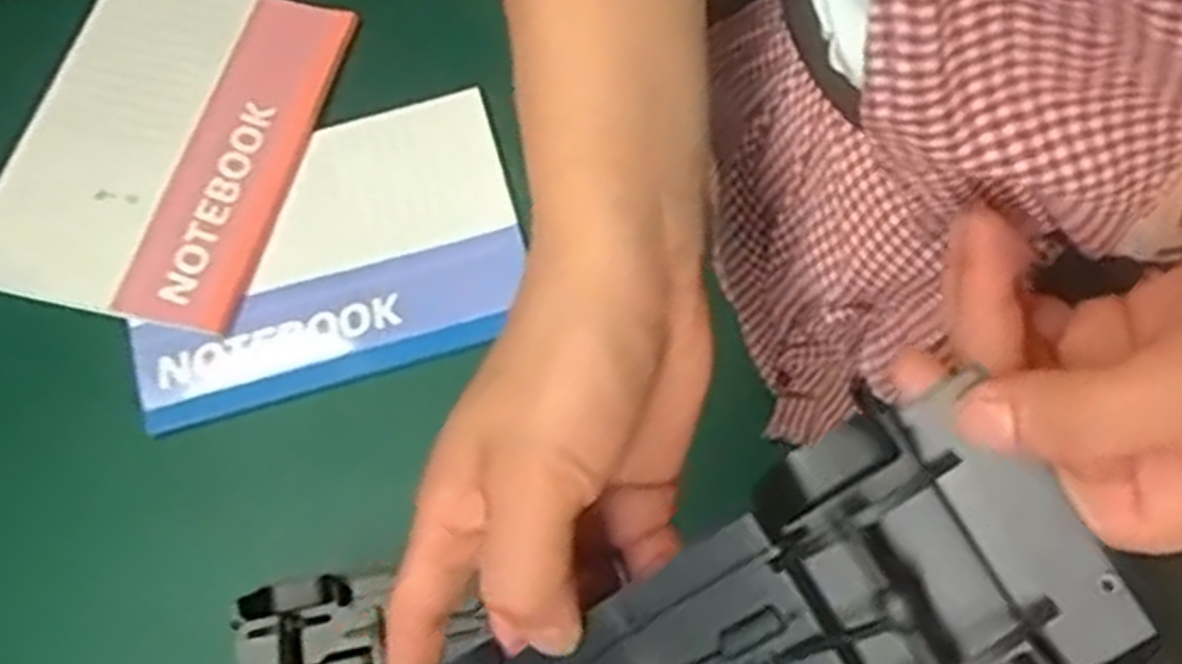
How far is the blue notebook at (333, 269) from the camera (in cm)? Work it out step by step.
Edges: (128, 323), (516, 212)
Actual size ≈ 20.8 cm
Apparent size = √((516 − 128)² + (323 − 212)²) = 404 px
Focal length ≈ 1090 px
Distance from the camera = focal length × actual size / apparent size = 1090 × 20.8 / 404 = 56.1 cm
